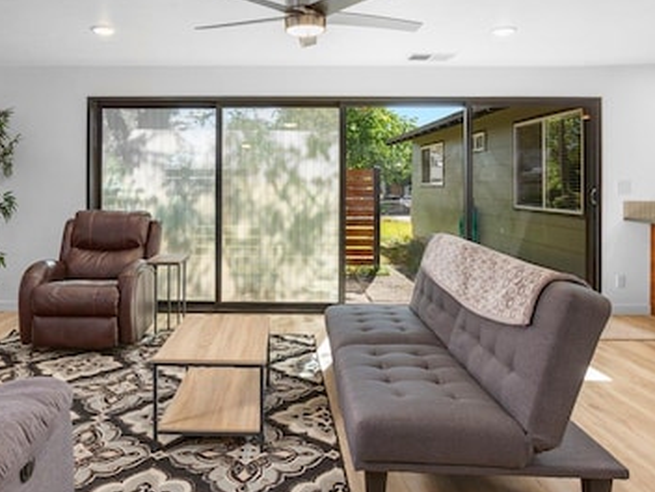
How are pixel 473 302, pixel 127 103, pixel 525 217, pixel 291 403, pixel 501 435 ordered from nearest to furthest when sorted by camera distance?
pixel 501 435 < pixel 473 302 < pixel 291 403 < pixel 127 103 < pixel 525 217

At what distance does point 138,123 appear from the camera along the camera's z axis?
5.57 m

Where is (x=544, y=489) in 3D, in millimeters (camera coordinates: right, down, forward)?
(879, 981, 2514)

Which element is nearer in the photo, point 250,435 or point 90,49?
point 250,435

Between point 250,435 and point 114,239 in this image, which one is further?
point 114,239

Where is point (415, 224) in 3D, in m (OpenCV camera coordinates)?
(1.35, -0.36, 9.05)

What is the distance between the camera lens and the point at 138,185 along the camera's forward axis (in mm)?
5621

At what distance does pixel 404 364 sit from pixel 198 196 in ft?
11.5

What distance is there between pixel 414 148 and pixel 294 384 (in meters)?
6.39

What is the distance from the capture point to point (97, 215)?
4.84 meters

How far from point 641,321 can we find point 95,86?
18.3 feet

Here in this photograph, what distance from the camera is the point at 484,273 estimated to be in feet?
9.01

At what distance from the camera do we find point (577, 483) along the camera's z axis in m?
2.57

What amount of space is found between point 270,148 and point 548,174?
3.26 metres

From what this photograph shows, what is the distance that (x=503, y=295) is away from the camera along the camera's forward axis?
96.1 inches

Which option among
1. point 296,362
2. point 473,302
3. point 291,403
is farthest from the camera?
point 296,362

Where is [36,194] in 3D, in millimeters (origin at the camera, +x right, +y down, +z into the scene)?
(-2814, -499, 5430)

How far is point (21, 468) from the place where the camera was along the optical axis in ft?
5.14

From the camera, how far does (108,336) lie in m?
4.19

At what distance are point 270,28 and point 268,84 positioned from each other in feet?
4.61

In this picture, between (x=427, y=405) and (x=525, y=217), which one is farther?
(x=525, y=217)

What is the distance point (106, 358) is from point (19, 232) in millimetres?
2152

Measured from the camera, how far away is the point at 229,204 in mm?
5649
